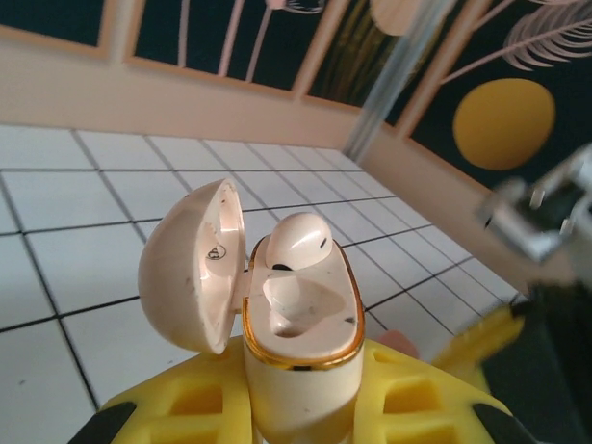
how much behind the point at (319, 339) is the point at (72, 107)
1) 3.8 in
2) 16.5 in
3) 7.9 in
4) 34.6 in
2) 16.5 in
If I'm looking through this camera, how far away is the point at (83, 96)?
1) 19.0 in
2) 30.1 in
1) 19.0 in
how far away is the point at (72, 107) from the point at (142, 125)
1) 3.9 in
2) 0.7 in
3) 2.2 in
4) 1.3 in
1) 3.9 in
What's the camera depth reading for the point at (146, 42)?
1) 19.4 in
2) 11.7 in
1) 19.4 in
Need depth of the point at (142, 125) from the camera.
1) 22.1 in
2) 10.8 in
1) 22.1 in
Between the point at (338, 236) and the point at (269, 265), which is at greater depth?
1) the point at (338, 236)
2) the point at (269, 265)
1) the point at (338, 236)
